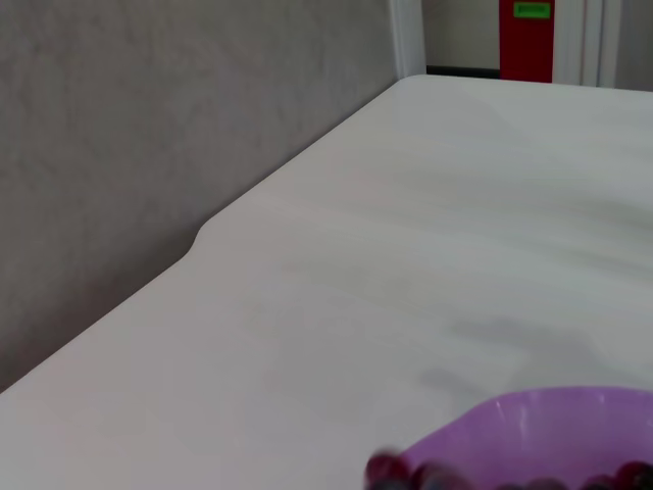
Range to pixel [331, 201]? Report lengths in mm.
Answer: Seen from the camera, pixel [331, 201] lies at a depth of 610 mm.
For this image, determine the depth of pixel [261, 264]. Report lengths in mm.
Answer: Pixel [261, 264] lies at roughly 543 mm from the camera.
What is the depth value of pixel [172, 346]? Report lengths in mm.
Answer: The z-distance from the camera to pixel [172, 346] is 470 mm.
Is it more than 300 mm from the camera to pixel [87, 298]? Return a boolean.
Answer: True
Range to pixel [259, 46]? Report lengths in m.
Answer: From the lens, pixel [259, 46] is about 0.625 m away.
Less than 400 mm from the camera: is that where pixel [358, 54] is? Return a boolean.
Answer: False
